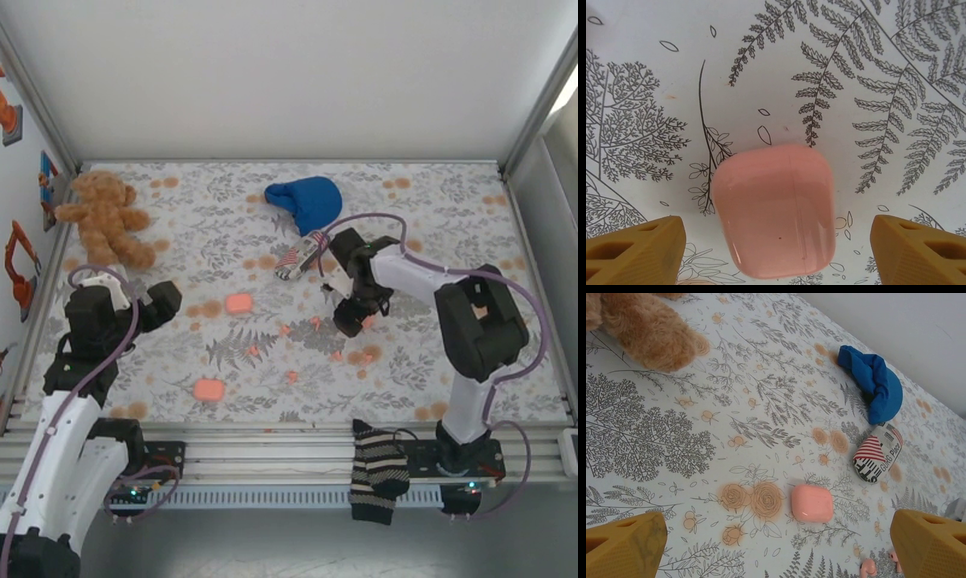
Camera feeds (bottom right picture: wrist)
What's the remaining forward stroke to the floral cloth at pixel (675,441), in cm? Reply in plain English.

Along where the gripper points, the separation between its tips and the floral cloth at pixel (675,441) is 15cm.

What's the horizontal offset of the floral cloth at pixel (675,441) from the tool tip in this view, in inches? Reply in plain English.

To be in line with the floral cloth at pixel (675,441), the fingertips should slide 4in to the left.

